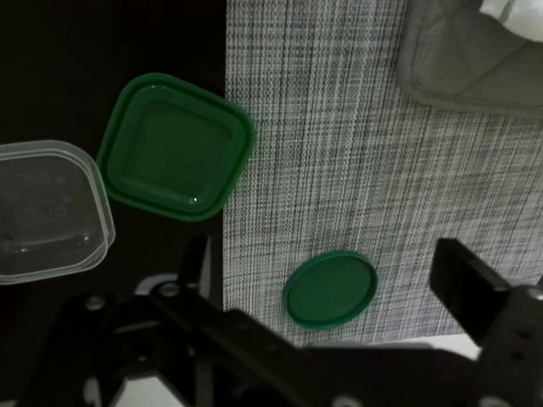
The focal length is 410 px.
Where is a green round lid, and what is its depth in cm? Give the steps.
Location: (329, 290)
Edges: (290, 316), (369, 263)
Apparent size = √((369 - 290)² + (316 - 263)²) = 95 px
Real size ≈ 8.5 cm
Distance from the camera = focal length × real size / apparent size = 410 × 8.5 / 95 = 36.7 cm
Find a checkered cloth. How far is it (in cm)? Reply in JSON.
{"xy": [382, 173], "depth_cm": 32.0}
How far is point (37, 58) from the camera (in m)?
0.230
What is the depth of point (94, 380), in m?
0.084
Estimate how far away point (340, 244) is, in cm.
34.9
